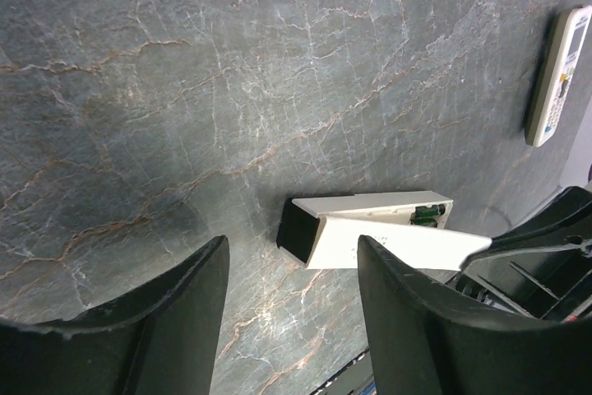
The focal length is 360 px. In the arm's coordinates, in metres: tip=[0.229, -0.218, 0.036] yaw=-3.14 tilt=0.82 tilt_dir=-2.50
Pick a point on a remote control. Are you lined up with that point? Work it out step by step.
Remote control: pixel (573, 20)
Where the gripper would land, going straight down: (252, 218)
Offset right in the image ~ 0.331 m
Offset up in the image ~ 0.091 m
Image right, in the arm's axes = (cos(yaw), sin(yaw)) = (cos(-3.14), sin(-3.14)) = (-1.000, -0.002)
Image up, in the arm's axes = (-sin(yaw), cos(yaw)) = (0.002, -1.000)
Move = offset right * image right + offset up * image up = 0.331 * (-1.000, -0.002) + 0.091 * (0.002, -1.000) = (-0.331, -0.092) m
Goal = tip + move = (0.229, -0.218) + (-0.331, -0.092) = (-0.102, -0.310) m
Distance to move = sqrt((-0.331)**2 + (-0.092)**2) = 0.344 m
Lined up (within 0.02 m)? 0.344 >= 0.02, so no
